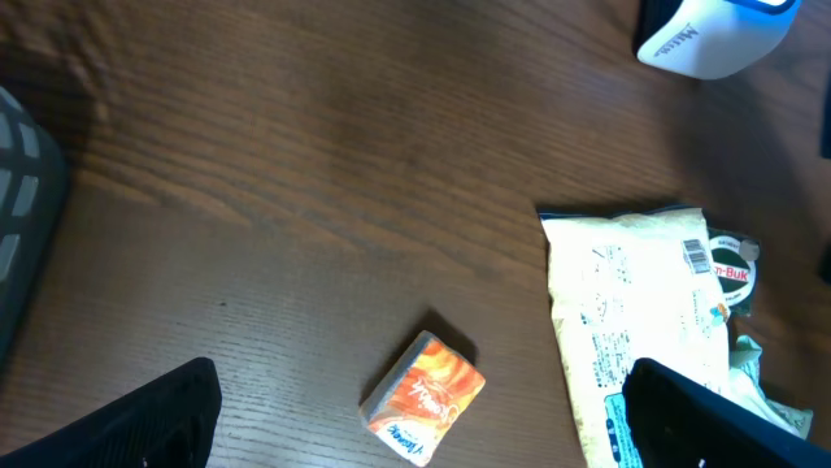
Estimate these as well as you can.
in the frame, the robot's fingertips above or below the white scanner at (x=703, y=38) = below
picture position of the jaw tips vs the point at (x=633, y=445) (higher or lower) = higher
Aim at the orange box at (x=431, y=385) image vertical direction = down
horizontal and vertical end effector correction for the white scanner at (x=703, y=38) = right by 20.6 centimetres, then up by 6.7 centimetres
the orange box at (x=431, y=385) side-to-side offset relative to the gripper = right by 0.9 centimetres
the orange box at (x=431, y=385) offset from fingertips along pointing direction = 13.4 centimetres
